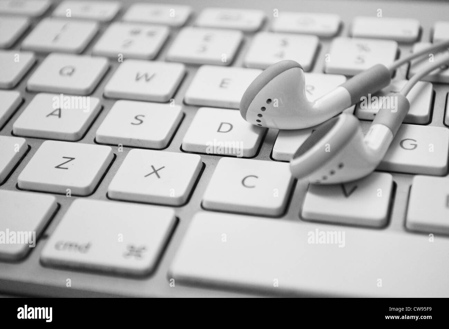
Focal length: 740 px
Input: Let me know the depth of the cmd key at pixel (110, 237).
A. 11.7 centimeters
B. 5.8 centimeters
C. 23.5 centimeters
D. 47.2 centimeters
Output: A
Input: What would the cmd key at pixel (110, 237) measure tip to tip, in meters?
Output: 0.020 meters
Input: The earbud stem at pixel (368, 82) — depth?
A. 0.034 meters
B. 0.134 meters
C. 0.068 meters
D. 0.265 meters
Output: B
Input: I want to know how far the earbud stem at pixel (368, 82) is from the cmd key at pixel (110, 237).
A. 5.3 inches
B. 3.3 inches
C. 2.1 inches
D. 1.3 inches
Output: C
